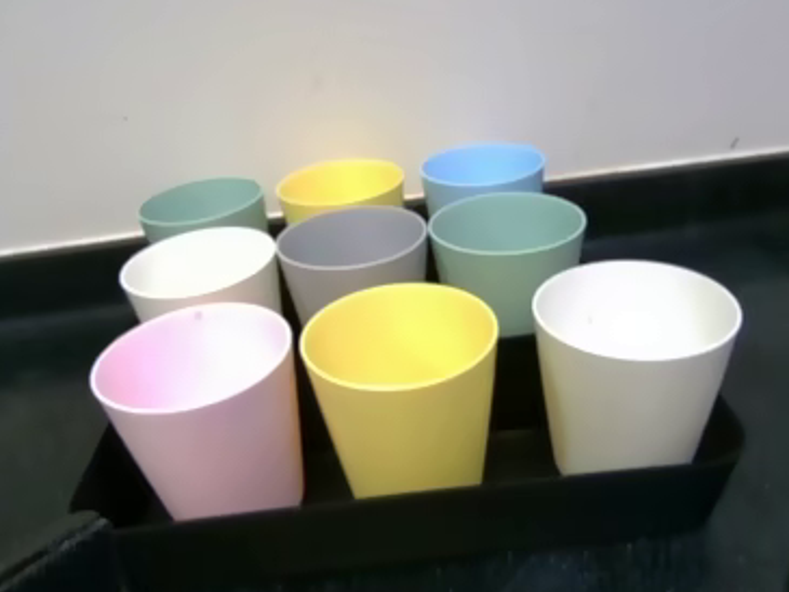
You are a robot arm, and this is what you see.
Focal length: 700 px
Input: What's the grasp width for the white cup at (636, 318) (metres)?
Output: Approximately 0.07 m
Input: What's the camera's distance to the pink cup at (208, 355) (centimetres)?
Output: Approximately 29 cm
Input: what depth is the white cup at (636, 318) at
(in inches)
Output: Approximately 11 in
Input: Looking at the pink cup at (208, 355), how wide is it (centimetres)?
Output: Approximately 6 cm
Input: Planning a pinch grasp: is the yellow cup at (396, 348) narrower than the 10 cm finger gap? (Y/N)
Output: Y
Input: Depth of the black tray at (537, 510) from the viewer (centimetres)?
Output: Approximately 27 cm
